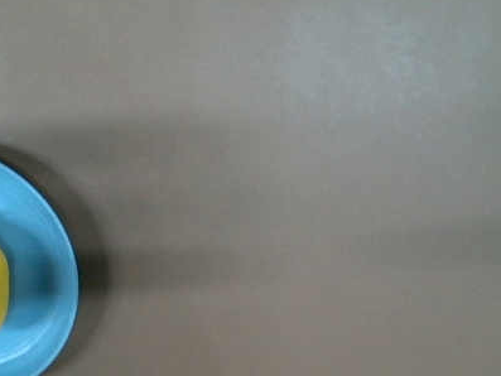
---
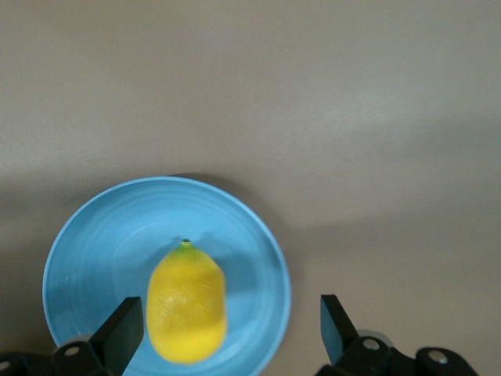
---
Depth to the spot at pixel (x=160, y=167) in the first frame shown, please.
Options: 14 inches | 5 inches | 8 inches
14 inches
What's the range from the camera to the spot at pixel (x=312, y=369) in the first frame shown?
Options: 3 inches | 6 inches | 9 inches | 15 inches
15 inches
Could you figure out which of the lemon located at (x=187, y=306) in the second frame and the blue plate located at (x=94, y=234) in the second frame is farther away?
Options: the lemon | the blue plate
the blue plate
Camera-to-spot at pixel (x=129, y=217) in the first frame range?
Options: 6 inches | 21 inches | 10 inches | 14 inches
14 inches
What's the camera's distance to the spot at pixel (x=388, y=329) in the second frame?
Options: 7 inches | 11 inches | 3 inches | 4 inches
11 inches
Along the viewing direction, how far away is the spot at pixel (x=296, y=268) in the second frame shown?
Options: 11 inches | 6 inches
11 inches
